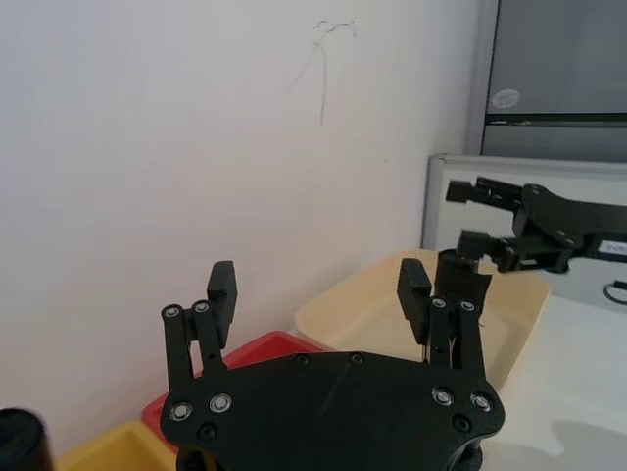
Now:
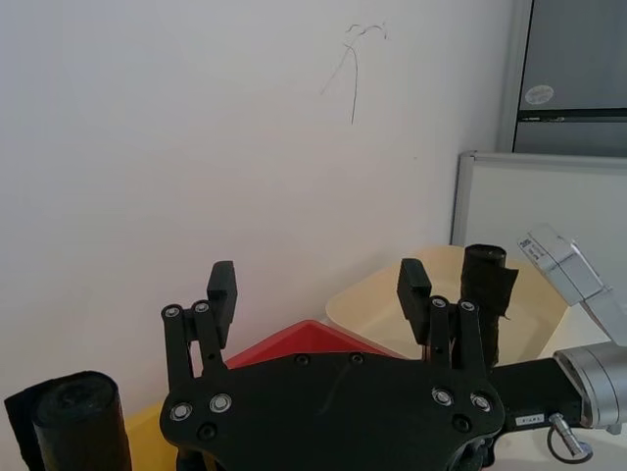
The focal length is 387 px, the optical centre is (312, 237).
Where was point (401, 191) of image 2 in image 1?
[372, 195]
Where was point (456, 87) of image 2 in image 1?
[425, 90]
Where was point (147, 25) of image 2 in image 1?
out of view
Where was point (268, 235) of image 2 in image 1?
[233, 242]
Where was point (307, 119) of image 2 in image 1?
[273, 119]
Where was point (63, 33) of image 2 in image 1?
out of view
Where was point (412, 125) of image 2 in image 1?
[383, 127]
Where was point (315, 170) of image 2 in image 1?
[283, 173]
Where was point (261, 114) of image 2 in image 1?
[222, 113]
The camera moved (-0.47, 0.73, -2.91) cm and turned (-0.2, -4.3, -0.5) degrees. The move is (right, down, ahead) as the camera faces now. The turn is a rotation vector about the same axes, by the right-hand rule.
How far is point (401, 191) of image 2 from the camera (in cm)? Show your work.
In image 1: (372, 195)
Lens distortion: small
With the camera's turn undone = (372, 195) rotated by (0.2, 4.3, 0.5) degrees = (403, 194)
Shift in y = 194 − 191 = 3 px, too small to triangulate
Depth ≈ 78.1 cm
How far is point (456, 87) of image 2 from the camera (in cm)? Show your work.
In image 1: (425, 90)
Lens distortion: small
With the camera's turn undone = (425, 90) rotated by (0.2, 4.3, 0.5) degrees = (459, 86)
Shift in x = 459 − 456 = 3 px, too small to triangulate
Depth ≈ 88.1 cm
